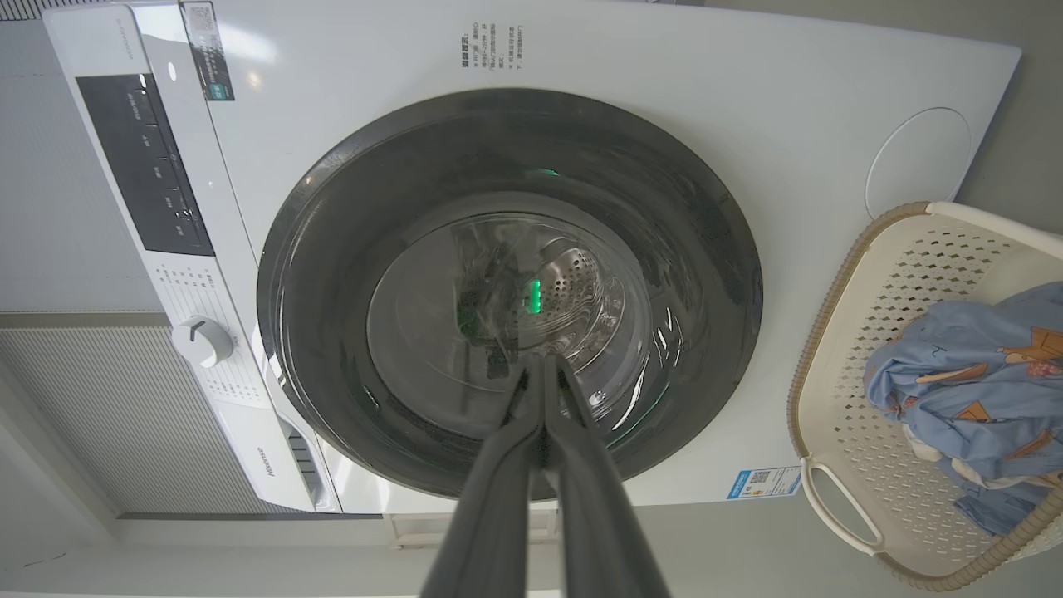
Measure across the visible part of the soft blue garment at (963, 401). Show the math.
Real size ≈ 12.0 cm
Endpoints: (963, 302), (963, 460)
Size in the image = 460 − 302 = 158 px
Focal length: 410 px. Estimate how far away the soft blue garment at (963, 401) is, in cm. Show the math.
Distance from the camera = focal length × real size / size in the image = 410 × 12.0 / 158 = 31.1 cm
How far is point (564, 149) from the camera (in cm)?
29.2
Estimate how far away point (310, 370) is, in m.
0.385
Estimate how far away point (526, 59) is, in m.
0.292
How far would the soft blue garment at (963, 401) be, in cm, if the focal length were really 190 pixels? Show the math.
Distance from the camera = focal length × real size / size in the image = 190 × 12.0 / 158 = 14.4 cm
